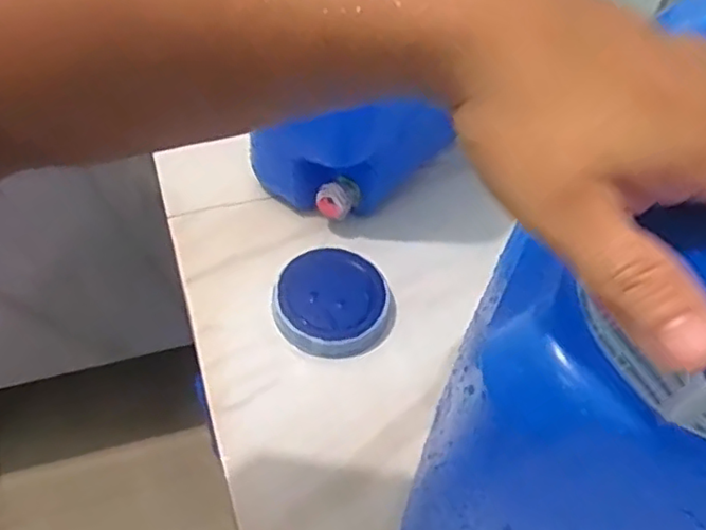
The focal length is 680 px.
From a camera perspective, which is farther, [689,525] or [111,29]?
[689,525]

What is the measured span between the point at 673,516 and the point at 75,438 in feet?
4.649

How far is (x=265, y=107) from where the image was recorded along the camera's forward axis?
0.878 ft

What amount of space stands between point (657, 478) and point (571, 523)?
70 mm

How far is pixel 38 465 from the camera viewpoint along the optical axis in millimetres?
1438

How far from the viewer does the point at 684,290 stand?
0.197 meters

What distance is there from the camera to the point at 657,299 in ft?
0.650

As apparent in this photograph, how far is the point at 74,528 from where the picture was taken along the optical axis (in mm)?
1409

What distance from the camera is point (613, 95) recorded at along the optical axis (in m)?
0.211

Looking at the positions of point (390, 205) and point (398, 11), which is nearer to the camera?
point (398, 11)

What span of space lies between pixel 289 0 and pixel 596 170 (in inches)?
4.35

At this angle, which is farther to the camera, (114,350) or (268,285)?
(114,350)

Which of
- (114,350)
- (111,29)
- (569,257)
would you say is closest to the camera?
(569,257)

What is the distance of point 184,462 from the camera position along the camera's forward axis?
4.899 ft

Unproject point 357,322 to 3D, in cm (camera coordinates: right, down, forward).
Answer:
(0.4, 5.8, 67.5)

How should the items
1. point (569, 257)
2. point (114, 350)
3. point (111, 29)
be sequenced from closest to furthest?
point (569, 257)
point (111, 29)
point (114, 350)

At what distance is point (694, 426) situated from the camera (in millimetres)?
225

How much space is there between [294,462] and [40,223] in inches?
20.76

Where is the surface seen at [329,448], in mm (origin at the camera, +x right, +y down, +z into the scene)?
(-22, 172, 624)

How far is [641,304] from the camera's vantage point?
0.200 meters

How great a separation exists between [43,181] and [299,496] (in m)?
0.517

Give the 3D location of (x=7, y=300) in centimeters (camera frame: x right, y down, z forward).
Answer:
(-53.3, 5.6, 102.2)
